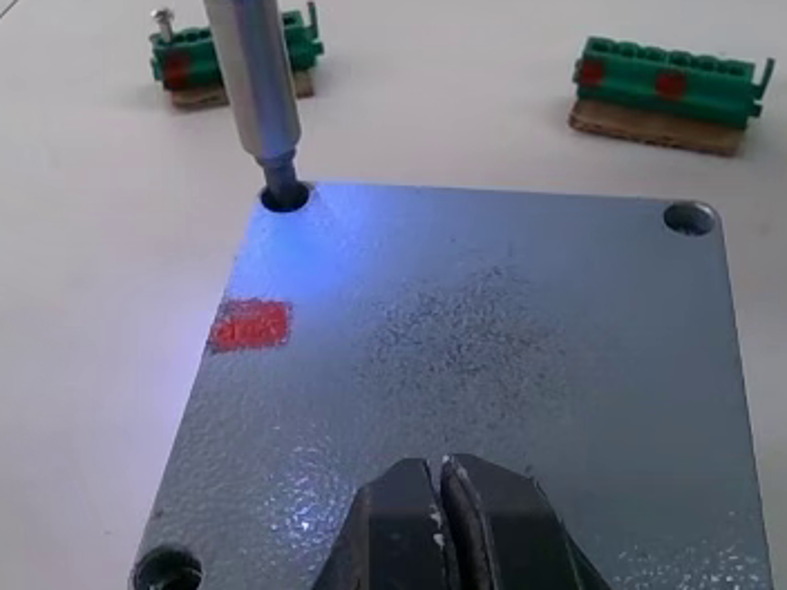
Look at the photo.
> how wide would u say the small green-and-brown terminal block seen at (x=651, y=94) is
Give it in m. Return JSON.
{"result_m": 0.023}
